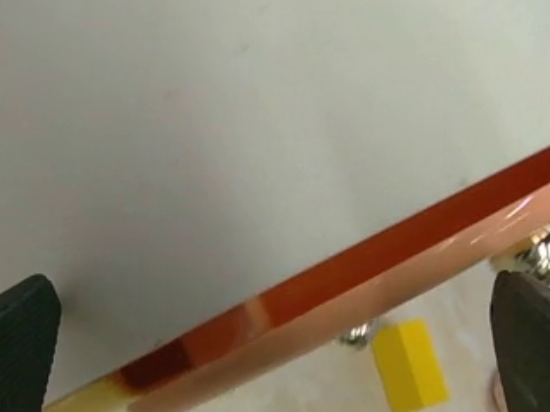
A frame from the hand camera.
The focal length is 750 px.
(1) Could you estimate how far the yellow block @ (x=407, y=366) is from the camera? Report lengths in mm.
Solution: 429
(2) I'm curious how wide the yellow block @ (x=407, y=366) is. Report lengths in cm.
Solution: 3.5
